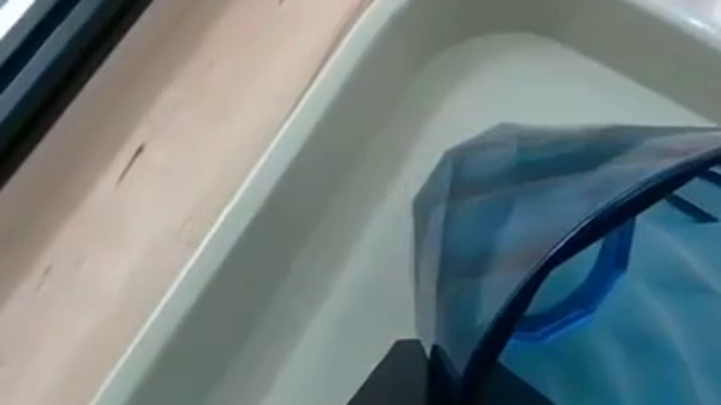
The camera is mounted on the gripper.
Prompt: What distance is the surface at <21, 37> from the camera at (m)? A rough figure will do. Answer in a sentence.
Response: The distance from the camera to the surface at <21, 37> is 0.22m.

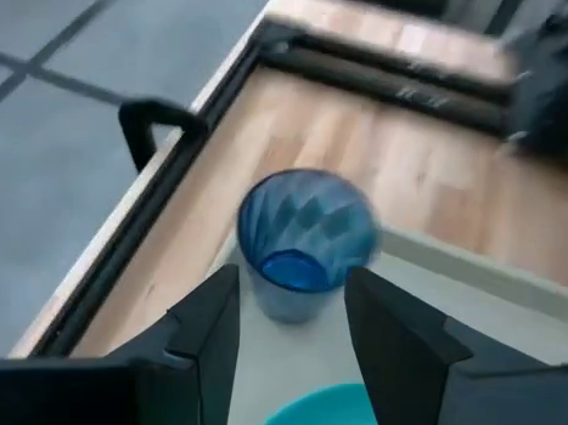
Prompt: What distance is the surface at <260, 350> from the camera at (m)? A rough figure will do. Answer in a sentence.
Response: The distance from the camera to the surface at <260, 350> is 0.31m.

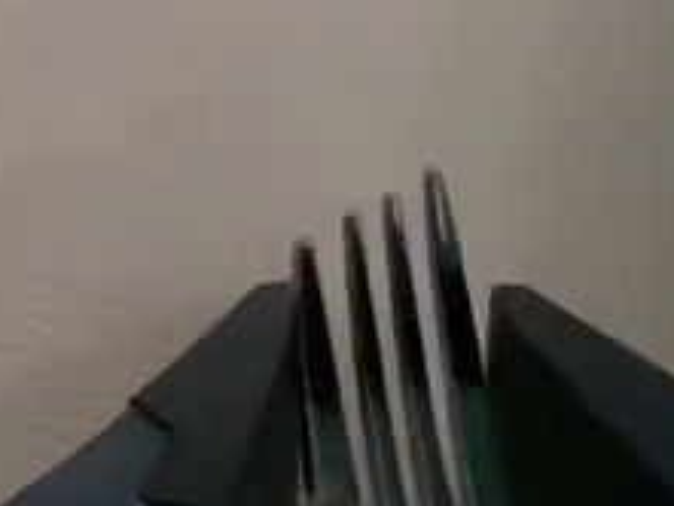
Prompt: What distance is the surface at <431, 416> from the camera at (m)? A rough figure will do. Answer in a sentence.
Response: The distance from the camera to the surface at <431, 416> is 0.12m.

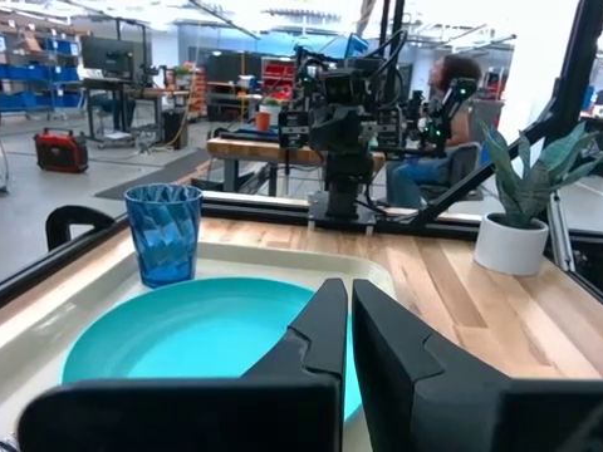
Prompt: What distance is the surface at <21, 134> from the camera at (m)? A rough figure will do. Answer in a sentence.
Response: The distance from the camera to the surface at <21, 134> is 5.46m.

